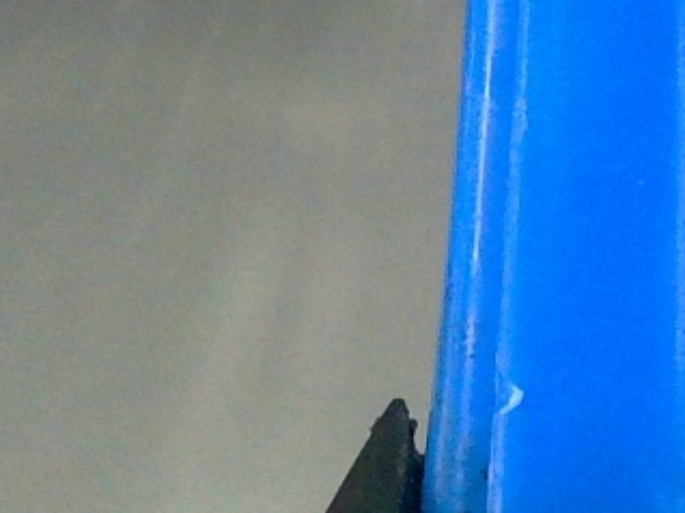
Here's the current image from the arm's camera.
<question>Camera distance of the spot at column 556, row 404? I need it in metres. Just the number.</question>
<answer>0.067</answer>
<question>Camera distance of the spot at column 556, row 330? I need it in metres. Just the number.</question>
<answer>0.069</answer>
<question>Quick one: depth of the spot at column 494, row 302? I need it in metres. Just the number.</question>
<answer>0.072</answer>
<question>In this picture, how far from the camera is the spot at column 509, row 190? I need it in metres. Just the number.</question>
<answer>0.073</answer>
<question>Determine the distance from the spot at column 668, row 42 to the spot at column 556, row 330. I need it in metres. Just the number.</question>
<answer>0.027</answer>
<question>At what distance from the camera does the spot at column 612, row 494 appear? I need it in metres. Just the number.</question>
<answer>0.064</answer>
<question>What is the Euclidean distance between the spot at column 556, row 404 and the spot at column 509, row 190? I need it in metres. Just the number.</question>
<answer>0.019</answer>
